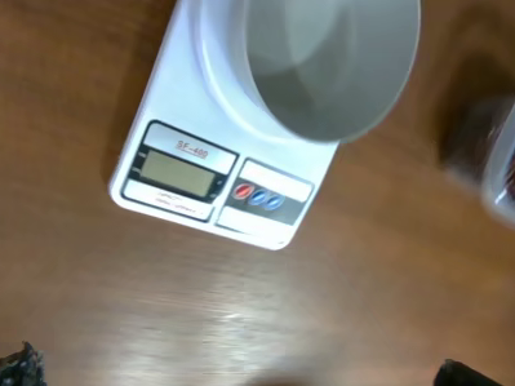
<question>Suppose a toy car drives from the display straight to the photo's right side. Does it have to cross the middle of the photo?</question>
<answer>yes</answer>
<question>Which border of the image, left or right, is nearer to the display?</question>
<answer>left</answer>
